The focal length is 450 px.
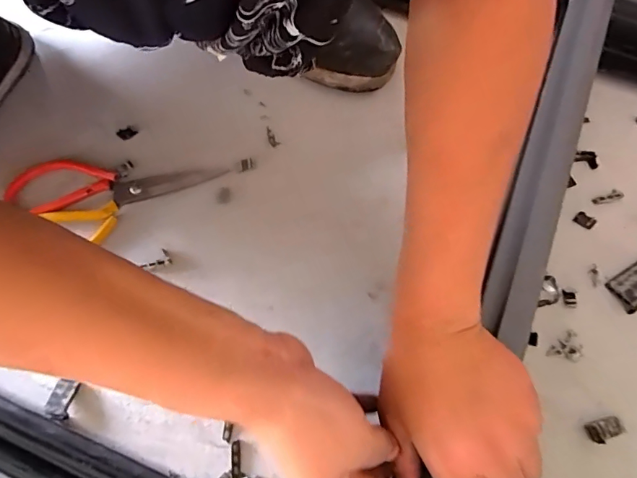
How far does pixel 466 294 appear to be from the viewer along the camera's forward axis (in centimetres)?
27.6

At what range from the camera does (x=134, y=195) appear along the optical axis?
0.41 meters

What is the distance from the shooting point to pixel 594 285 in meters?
0.40

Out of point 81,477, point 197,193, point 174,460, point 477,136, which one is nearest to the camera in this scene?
point 477,136

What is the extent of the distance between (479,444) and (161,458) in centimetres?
23.9

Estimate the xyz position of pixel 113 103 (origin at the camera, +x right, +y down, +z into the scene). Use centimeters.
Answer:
(-20.9, -13.7, 44.5)

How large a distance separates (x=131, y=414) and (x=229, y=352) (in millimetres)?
185

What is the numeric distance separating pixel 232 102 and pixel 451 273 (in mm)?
292

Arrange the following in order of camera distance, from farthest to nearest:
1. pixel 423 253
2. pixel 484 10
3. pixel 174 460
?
1. pixel 174 460
2. pixel 423 253
3. pixel 484 10

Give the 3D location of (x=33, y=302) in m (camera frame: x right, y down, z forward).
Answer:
(-0.132, 0.029, 0.202)

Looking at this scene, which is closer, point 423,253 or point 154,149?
point 423,253

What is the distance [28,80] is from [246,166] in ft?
0.81

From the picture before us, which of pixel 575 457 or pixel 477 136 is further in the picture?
pixel 575 457

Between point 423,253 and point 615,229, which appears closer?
point 423,253

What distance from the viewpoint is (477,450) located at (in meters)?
0.25

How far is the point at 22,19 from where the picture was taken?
1.461 ft

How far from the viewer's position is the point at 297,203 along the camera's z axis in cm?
41.7

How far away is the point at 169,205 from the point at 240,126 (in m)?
0.11

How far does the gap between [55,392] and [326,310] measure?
8.94 inches

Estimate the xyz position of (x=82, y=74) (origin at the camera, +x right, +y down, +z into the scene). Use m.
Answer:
(-0.244, -0.170, 0.453)

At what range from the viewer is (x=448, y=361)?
0.26 meters

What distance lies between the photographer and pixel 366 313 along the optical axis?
1.269ft

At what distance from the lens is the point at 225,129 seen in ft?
1.44
